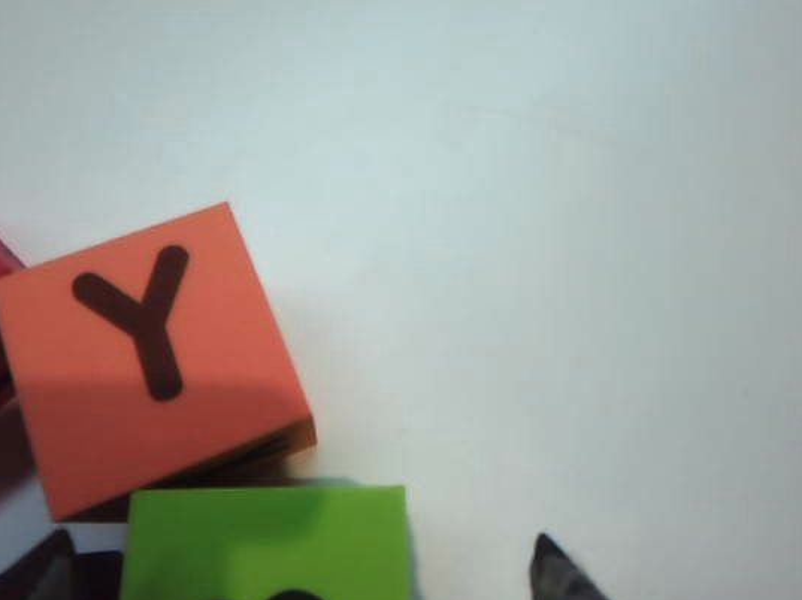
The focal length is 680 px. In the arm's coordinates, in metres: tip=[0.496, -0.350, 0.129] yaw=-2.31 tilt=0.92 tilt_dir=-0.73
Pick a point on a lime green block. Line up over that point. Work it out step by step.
Lime green block: at (299, 564)
Spot straight below the gripper: (315, 563)
Error right in the picture ≈ -0.003 m
Error up in the picture ≈ -0.001 m
Picture right, in the arm's axes = (cos(yaw), sin(yaw)) = (cos(-2.31), sin(-2.31)) = (-0.674, -0.739)
Picture up, in the arm's axes = (-sin(yaw), cos(yaw)) = (0.739, -0.674)
Move = error right × picture right + error up × picture up = -0.003 × (-0.674, -0.739) + (-0.001) × (0.739, -0.674) = (0.001, 0.003) m
Goal = tip + move = (0.496, -0.350) + (0.001, 0.003) = (0.497, -0.347) m
Length of the move = √(0.001² + 0.003²) = 0.003 m
Lined up to begin with (within 0.02 m)? 0.003 < 0.02, so yes
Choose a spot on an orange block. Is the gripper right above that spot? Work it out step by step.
Orange block: at (153, 370)
Spot straight below the gripper: (315, 563)
Error right in the picture ≈ -0.033 m
Error up in the picture ≈ 0.033 m
Picture right, in the arm's axes = (cos(yaw), sin(yaw)) = (cos(-2.31), sin(-2.31)) = (-0.674, -0.739)
Picture up, in the arm's axes = (-sin(yaw), cos(yaw)) = (0.739, -0.674)
Move = error right × picture right + error up × picture up = -0.033 × (-0.674, -0.739) + 0.033 × (0.739, -0.674) = (0.047, 0.002) m
Goal = tip + move = (0.496, -0.350) + (0.047, 0.002) = (0.543, -0.348) m
Length of the move = √(0.047² + 0.002²) = 0.047 m
Lined up (within 0.02 m)? 0.047 ≥ 0.02, so no
